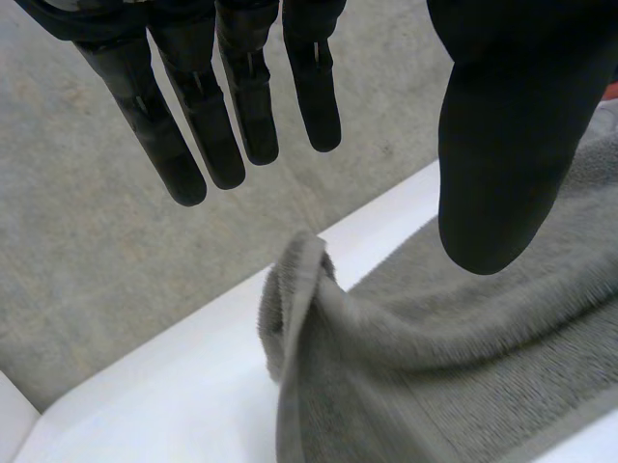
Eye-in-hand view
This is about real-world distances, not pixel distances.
[INFO] the spot at pixel (x=22, y=210) ↔ the spot at pixel (x=34, y=205) distance: 18 millimeters
[INFO] the spot at pixel (x=34, y=205) camera depth: 591 millimeters
[INFO] the spot at pixel (x=202, y=266) depth from viewpoint: 688 millimeters
[INFO] range the spot at pixel (x=202, y=266) to the spot at pixel (x=96, y=320): 195 millimeters
[INFO] further back: the spot at pixel (x=99, y=161) or the spot at pixel (x=372, y=111): The spot at pixel (x=372, y=111)
[INFO] the spot at pixel (x=413, y=147) depth from viewpoint: 807 millimeters
[INFO] distance from the spot at pixel (x=99, y=161) to the spot at pixel (x=372, y=111): 509 millimeters
[INFO] measured depth of the spot at pixel (x=22, y=210): 587 millimeters
